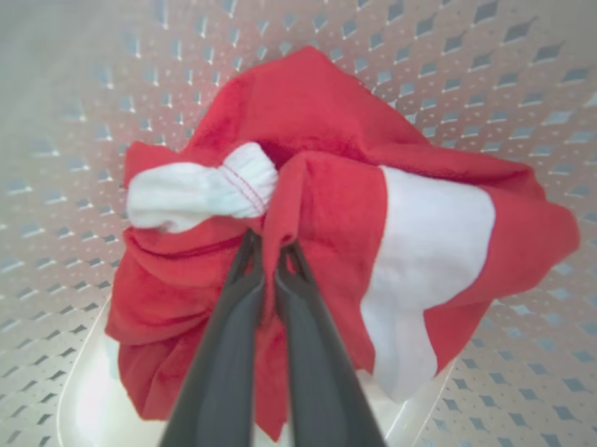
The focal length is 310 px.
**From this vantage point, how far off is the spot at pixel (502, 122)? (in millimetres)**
The camera is 127 millimetres from the spot at pixel (502, 122).

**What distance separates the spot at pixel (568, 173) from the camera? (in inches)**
It's 4.9 inches away.

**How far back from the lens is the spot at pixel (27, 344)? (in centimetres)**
About 12.1 centimetres.

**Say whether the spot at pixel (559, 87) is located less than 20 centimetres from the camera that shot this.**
Yes

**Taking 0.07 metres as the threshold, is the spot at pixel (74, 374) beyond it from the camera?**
Yes

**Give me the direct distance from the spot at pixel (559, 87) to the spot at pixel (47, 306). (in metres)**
Best guess: 0.213 metres.

